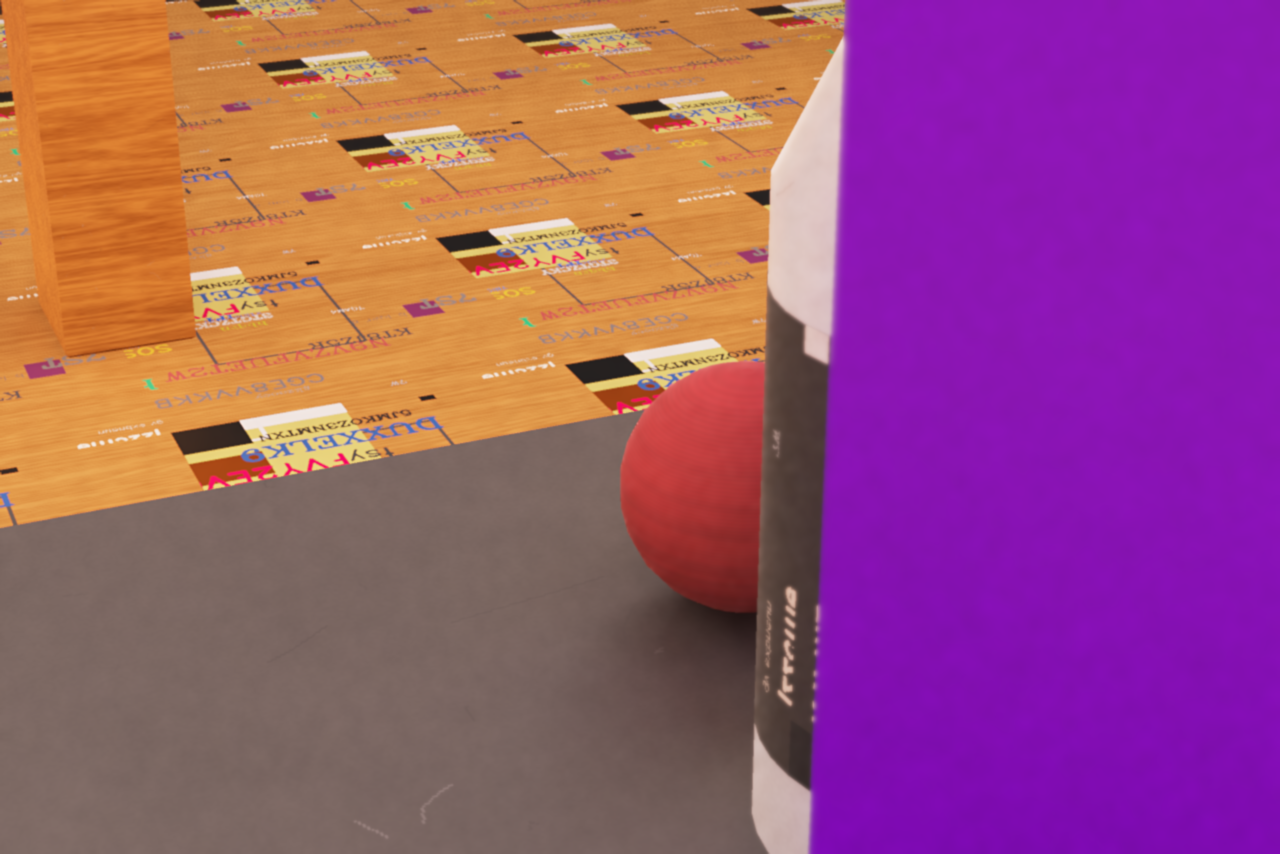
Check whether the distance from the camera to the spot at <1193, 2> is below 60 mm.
no
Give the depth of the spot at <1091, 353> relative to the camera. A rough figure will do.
158 mm
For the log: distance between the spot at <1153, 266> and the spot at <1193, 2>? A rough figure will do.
19 mm
